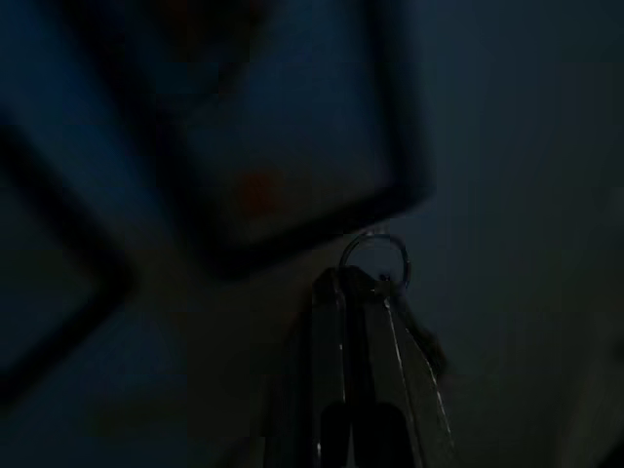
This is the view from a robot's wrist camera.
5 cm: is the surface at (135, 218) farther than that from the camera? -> Yes.
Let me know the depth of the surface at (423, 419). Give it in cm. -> Approx. 6.6 cm.
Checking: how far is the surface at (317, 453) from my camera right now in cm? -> Approx. 6.3 cm.
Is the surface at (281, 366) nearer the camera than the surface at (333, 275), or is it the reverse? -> The surface at (281, 366).
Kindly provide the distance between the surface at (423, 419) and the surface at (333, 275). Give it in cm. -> Approx. 4.1 cm.
